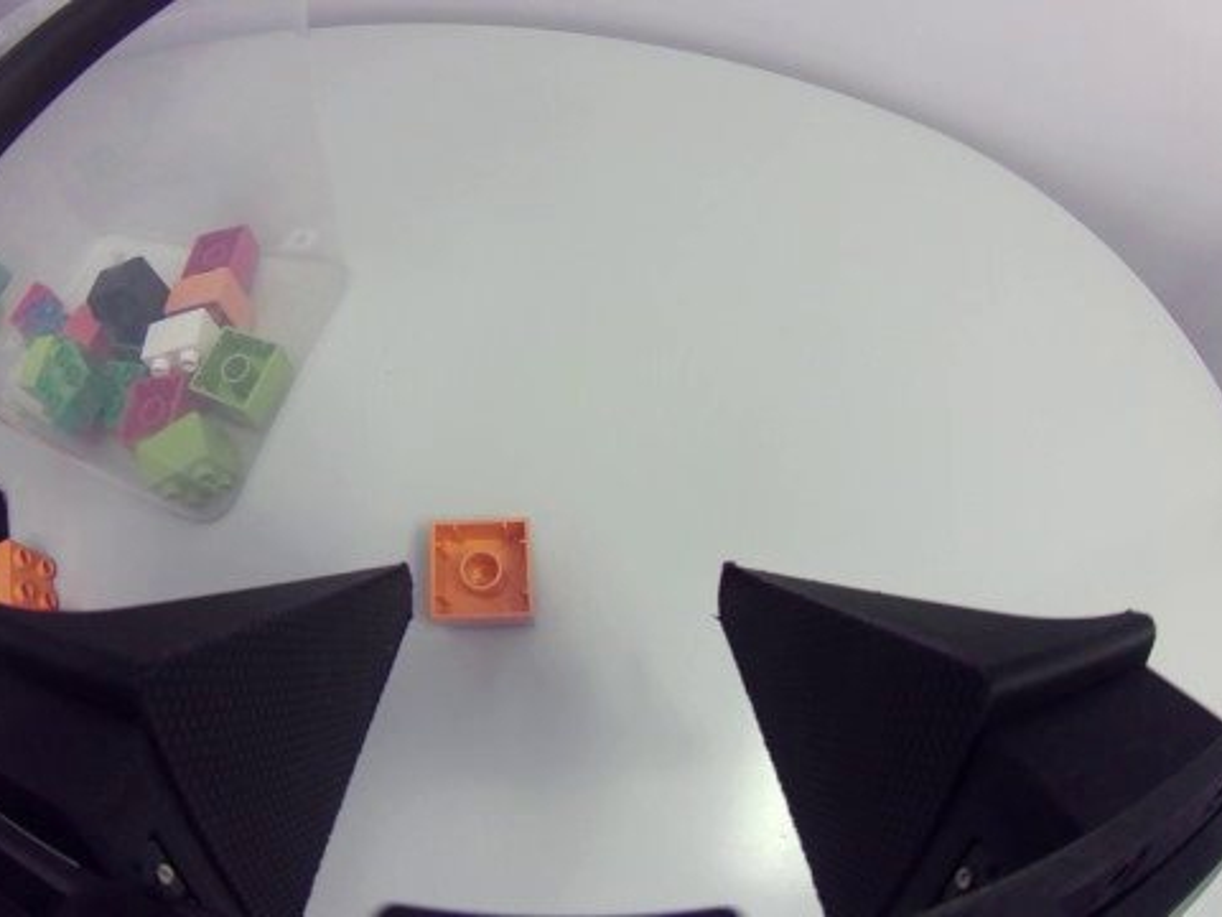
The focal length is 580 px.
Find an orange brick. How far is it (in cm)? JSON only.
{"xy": [479, 548], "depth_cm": 18.8}
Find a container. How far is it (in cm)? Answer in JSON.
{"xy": [156, 327], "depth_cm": 14.5}
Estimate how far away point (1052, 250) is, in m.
0.287
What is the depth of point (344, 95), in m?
0.336
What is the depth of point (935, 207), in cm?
29.3
